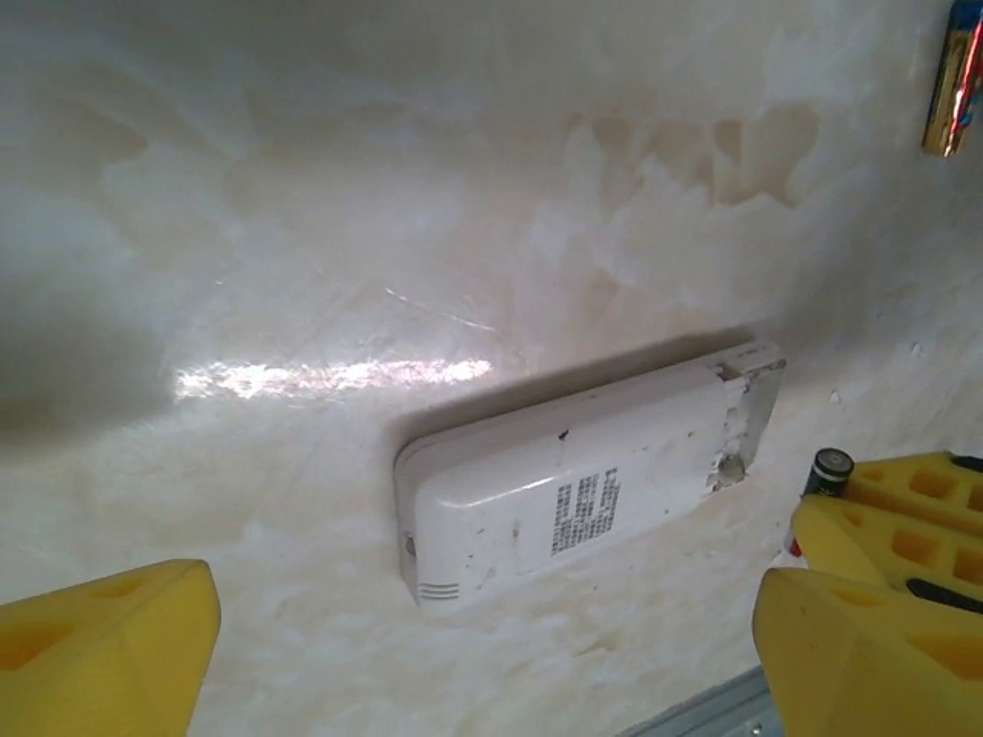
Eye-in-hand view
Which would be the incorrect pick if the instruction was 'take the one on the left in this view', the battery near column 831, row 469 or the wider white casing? the battery
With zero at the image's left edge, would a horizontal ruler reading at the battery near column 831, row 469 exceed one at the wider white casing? yes
